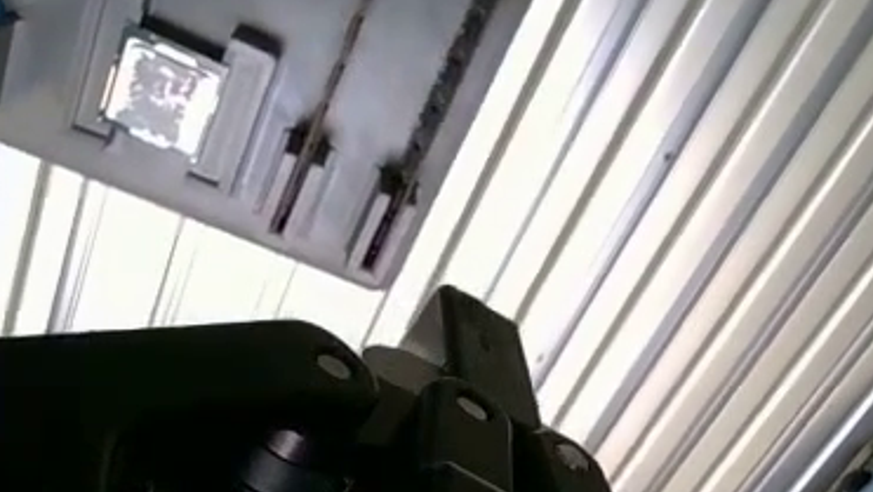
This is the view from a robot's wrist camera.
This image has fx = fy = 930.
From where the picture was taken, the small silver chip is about 13 inches away.
